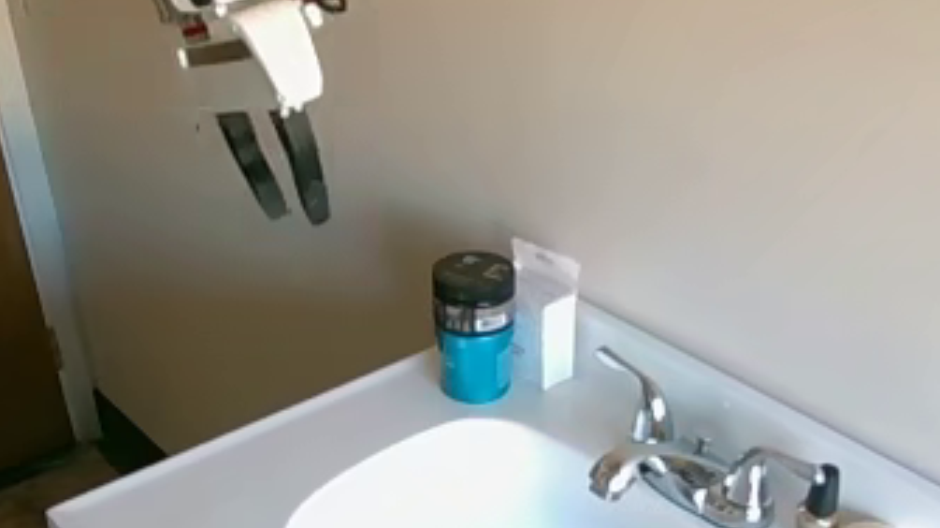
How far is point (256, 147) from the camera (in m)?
0.95
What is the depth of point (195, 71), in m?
0.92
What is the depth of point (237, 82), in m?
0.85
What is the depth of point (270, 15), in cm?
80.2
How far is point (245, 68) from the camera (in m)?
0.83
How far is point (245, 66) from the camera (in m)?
0.83
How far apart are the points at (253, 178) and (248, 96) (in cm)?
11.3
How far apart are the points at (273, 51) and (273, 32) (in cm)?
1.4
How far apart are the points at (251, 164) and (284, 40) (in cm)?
16.6
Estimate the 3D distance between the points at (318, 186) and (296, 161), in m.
0.03
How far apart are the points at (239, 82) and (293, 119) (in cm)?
4.8
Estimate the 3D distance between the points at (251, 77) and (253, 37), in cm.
3.9
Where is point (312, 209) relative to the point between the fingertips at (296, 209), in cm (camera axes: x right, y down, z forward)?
2.4, 0.8, -4.0
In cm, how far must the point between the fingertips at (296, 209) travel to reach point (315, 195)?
5.1
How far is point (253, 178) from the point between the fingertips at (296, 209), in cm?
5.2
